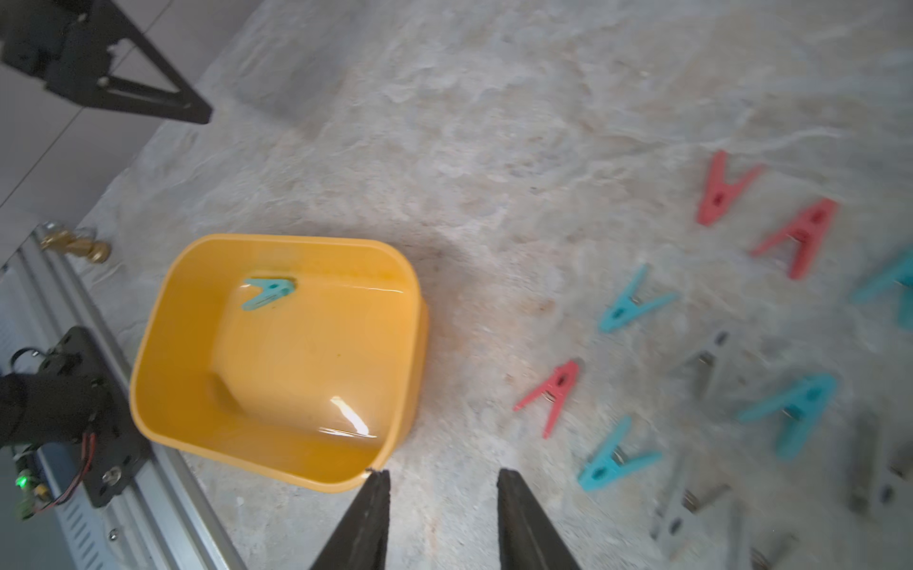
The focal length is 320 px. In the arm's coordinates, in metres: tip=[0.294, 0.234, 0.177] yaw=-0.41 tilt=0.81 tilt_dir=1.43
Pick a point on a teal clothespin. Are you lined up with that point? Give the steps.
Teal clothespin: at (803, 400)
Going straight down, the gripper lands at: (502, 437)
Error right in the image ≈ 0.186 m
Error up in the image ≈ 0.026 m
Image right, in the arm's axes = (cos(yaw), sin(yaw)) = (cos(-0.41), sin(-0.41)) = (0.917, -0.399)
Image up, in the arm's axes = (-sin(yaw), cos(yaw)) = (0.399, 0.917)
Move = error right * image right + error up * image up = 0.186 * (0.917, -0.399) + 0.026 * (0.399, 0.917) = (0.181, -0.050) m
New position = tip + move = (0.294, 0.234) + (0.181, -0.050) = (0.475, 0.184) m
Length of the move = sqrt(0.181^2 + (-0.050)^2) = 0.188 m
Lined up (within 0.02 m)? 0.188 >= 0.02, so no
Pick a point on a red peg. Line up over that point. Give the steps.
Red peg: at (806, 228)
Going straight down, the gripper lands at: (502, 437)
Error right in the image ≈ 0.211 m
Error up in the image ≈ 0.130 m
Image right, in the arm's axes = (cos(yaw), sin(yaw)) = (cos(-0.41), sin(-0.41)) = (0.917, -0.399)
Image up, in the arm's axes = (-sin(yaw), cos(yaw)) = (0.399, 0.917)
Move = error right * image right + error up * image up = 0.211 * (0.917, -0.399) + 0.130 * (0.399, 0.917) = (0.245, 0.035) m
New position = tip + move = (0.294, 0.234) + (0.245, 0.035) = (0.539, 0.269) m
Length of the move = sqrt(0.245^2 + 0.035^2) = 0.247 m
Lined up before the move (within 0.02 m)? 0.247 >= 0.02, so no
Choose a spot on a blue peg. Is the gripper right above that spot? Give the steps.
Blue peg: at (629, 307)
Going straight down, the gripper lands at: (502, 437)
Error right in the image ≈ 0.098 m
Error up in the image ≈ 0.087 m
Image right, in the arm's axes = (cos(yaw), sin(yaw)) = (cos(-0.41), sin(-0.41)) = (0.917, -0.399)
Image up, in the arm's axes = (-sin(yaw), cos(yaw)) = (0.399, 0.917)
Move = error right * image right + error up * image up = 0.098 * (0.917, -0.399) + 0.087 * (0.399, 0.917) = (0.125, 0.041) m
New position = tip + move = (0.294, 0.234) + (0.125, 0.041) = (0.419, 0.275) m
Length of the move = sqrt(0.125^2 + 0.041^2) = 0.132 m
Lined up (within 0.02 m)? 0.132 >= 0.02, so no
